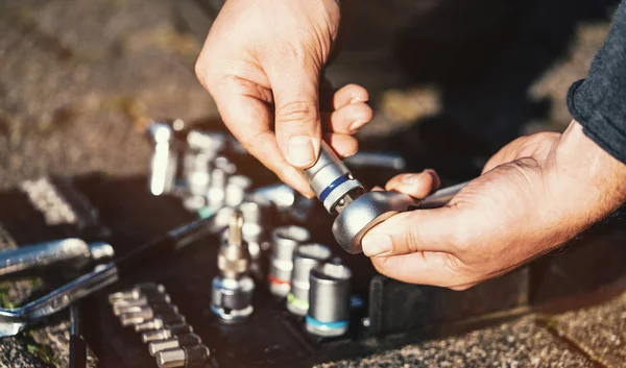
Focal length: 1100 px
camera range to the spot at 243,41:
590 millimetres
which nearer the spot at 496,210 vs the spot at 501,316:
The spot at 496,210
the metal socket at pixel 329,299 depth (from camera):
553 millimetres
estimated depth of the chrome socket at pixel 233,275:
577 millimetres
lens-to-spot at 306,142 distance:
538 millimetres
